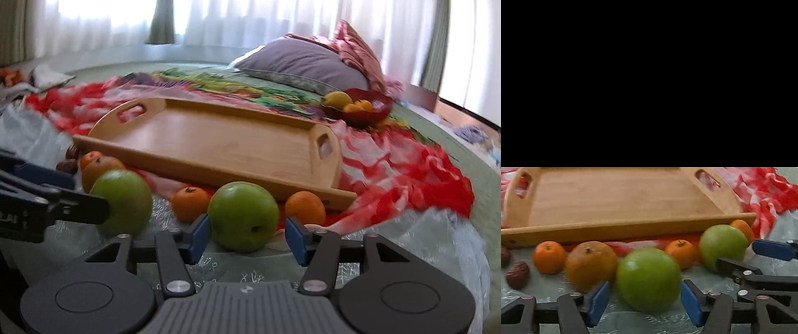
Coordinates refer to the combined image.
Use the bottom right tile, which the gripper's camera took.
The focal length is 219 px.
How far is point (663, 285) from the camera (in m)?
0.171
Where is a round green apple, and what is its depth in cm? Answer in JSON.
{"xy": [647, 279], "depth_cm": 17.0}
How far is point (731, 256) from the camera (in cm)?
21.9
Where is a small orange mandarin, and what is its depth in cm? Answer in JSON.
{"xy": [548, 257], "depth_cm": 19.7}
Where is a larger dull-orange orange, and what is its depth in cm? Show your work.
Location: (590, 264)
Edge pixels: (565, 275), (616, 254)
Size in the image = sqrt((616 - 565)^2 + (275 - 254)^2) = 55 px
Physical size: about 5.0 cm
Distance from the camera = focal length * physical size / size in the image = 219 * 5.0 / 55 = 19.9 cm
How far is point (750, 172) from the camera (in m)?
0.559
